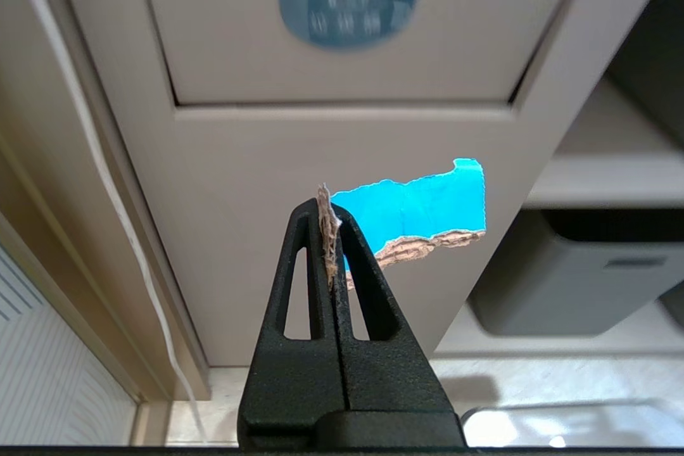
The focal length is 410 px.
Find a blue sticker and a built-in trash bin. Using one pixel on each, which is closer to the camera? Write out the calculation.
Blue sticker: pixel (339, 24), depth ≈ 30.3 cm
Built-in trash bin: pixel (584, 263), depth ≈ 55.6 cm
Comparison: 30.3 < 55.6
Closer: blue sticker
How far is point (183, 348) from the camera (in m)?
0.628
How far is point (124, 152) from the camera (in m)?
0.382
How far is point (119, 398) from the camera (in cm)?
61.4
